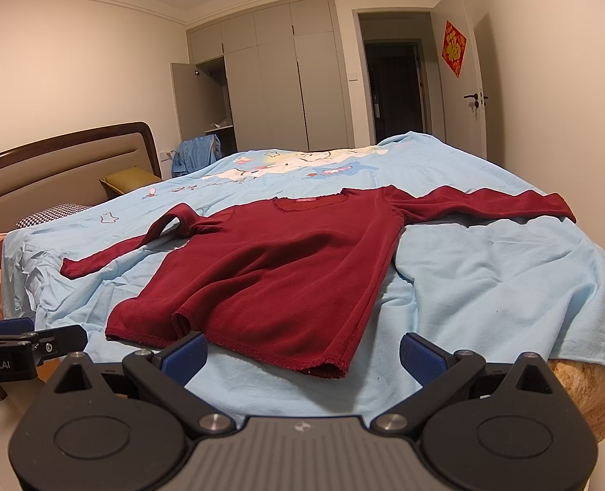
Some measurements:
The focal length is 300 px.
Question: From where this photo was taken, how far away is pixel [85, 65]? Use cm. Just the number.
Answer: 167.0

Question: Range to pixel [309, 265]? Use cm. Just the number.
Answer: 35.1

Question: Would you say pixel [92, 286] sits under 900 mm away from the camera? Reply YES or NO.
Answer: YES

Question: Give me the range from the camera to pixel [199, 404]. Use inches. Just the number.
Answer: 2.4

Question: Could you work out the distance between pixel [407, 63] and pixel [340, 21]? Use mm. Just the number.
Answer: 1786

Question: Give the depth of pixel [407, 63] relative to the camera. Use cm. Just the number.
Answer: 380.1

